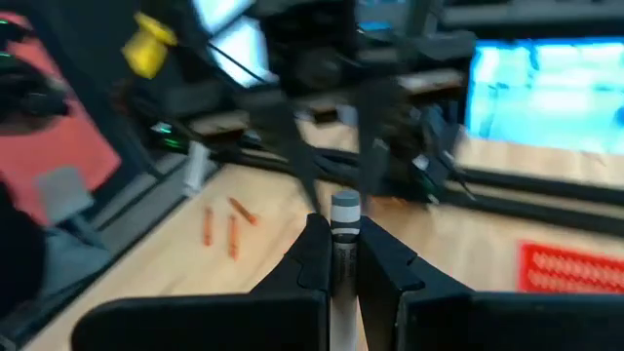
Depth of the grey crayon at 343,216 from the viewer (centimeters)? Its depth is about 9.2 cm.
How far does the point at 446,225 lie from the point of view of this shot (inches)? Close to 16.8 in.
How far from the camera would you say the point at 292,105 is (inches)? About 6.9 in.
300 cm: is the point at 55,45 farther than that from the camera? no
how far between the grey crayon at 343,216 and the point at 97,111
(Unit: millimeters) I'd say 2366 mm.
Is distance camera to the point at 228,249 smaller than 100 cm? yes
